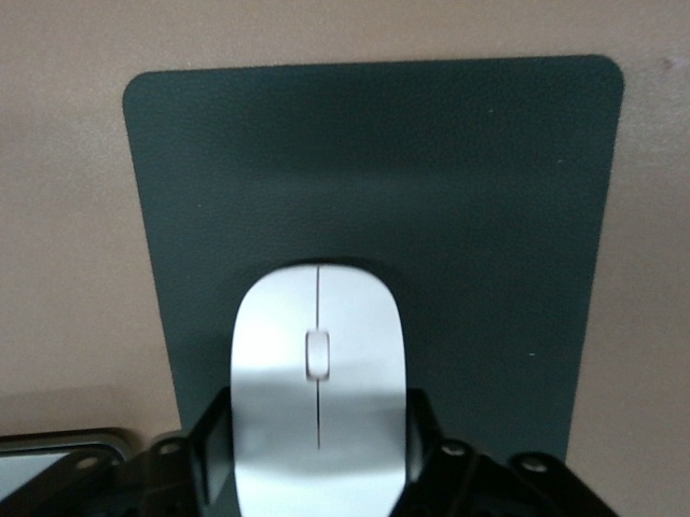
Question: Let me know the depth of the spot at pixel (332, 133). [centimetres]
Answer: 14.0 centimetres

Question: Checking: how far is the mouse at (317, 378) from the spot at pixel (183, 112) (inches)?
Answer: 3.9 inches

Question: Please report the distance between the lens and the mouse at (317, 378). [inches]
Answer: 5.4 inches

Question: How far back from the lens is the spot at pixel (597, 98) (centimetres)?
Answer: 13.7 centimetres

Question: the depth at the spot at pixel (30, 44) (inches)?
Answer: 5.2 inches

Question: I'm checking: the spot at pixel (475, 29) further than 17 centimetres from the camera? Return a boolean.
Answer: False

